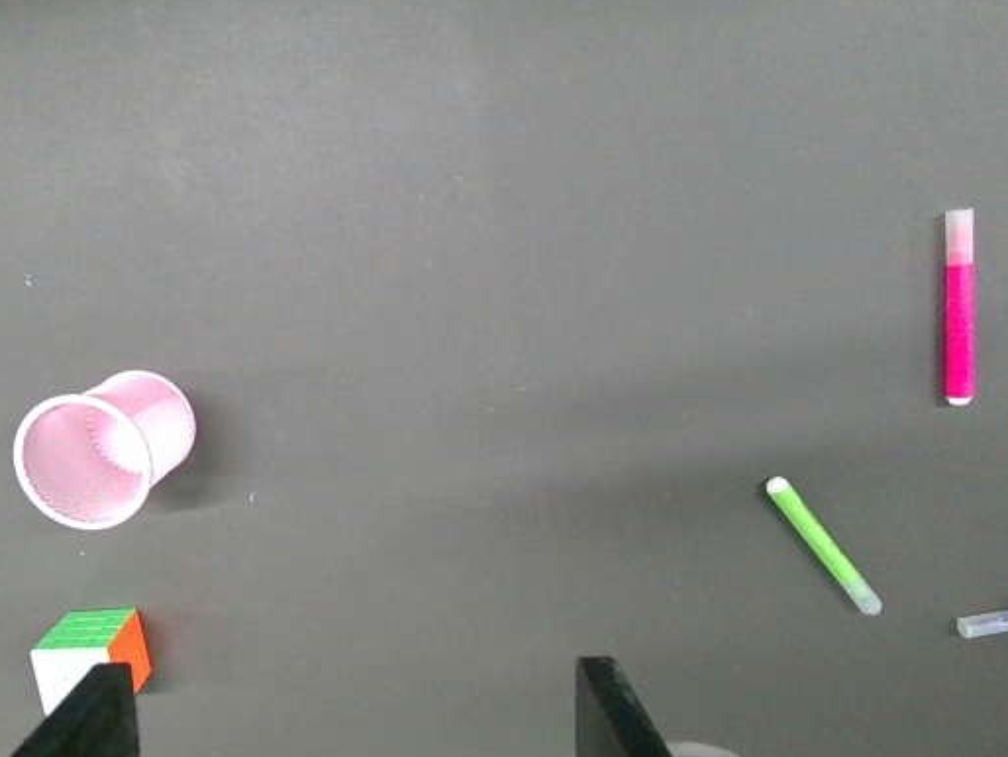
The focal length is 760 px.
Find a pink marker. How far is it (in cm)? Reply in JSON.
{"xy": [959, 222], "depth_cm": 49.5}
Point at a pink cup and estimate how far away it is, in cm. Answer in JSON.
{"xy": [93, 452], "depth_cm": 55.3}
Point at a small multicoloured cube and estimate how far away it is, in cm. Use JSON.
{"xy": [93, 638], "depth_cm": 57.5}
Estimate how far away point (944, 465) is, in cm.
53.8
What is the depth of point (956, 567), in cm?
55.6
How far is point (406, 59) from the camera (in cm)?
49.6
